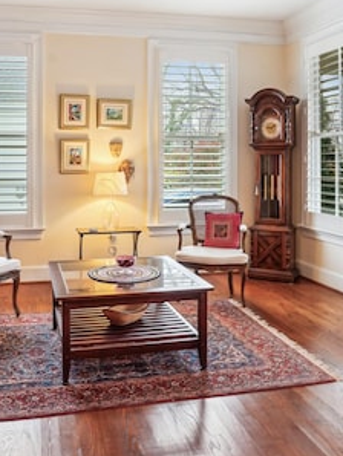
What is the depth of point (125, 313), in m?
2.959
